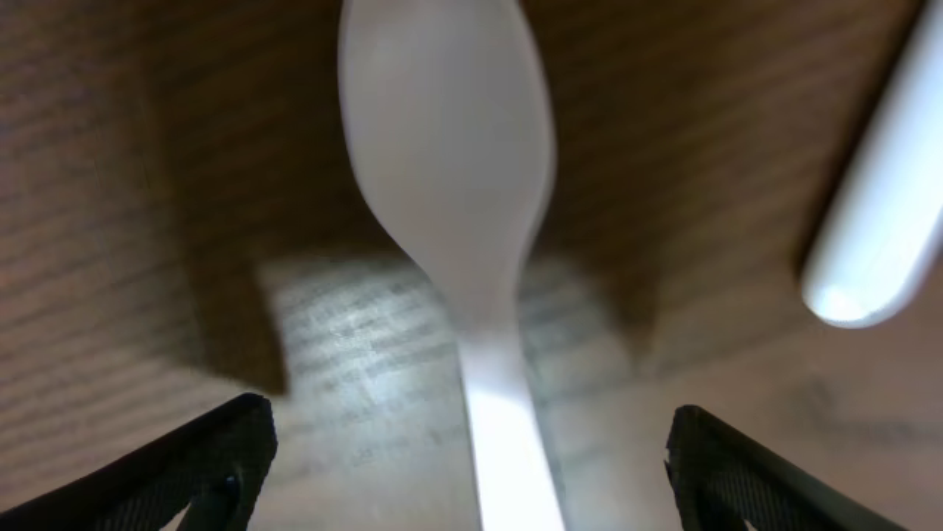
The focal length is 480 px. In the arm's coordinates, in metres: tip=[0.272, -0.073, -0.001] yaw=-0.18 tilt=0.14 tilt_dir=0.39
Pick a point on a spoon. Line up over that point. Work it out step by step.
Spoon: at (444, 87)
Going straight down, the gripper lands at: (459, 398)
Error right in the image ≈ -0.003 m
Error up in the image ≈ 0.066 m
Image right, in the arm's axes = (cos(yaw), sin(yaw)) = (cos(-0.18), sin(-0.18)) = (0.984, -0.179)
Image up, in the arm's axes = (-sin(yaw), cos(yaw)) = (0.179, 0.984)
Move = error right * image right + error up * image up = -0.003 * (0.984, -0.179) + 0.066 * (0.179, 0.984) = (0.009, 0.065) m
New position = tip + move = (0.272, -0.073) + (0.009, 0.065) = (0.281, -0.008) m
Distance to move = sqrt(0.009^2 + 0.065^2) = 0.066 m
Lined up to begin with (within 0.02 m)? 0.066 >= 0.02, so no
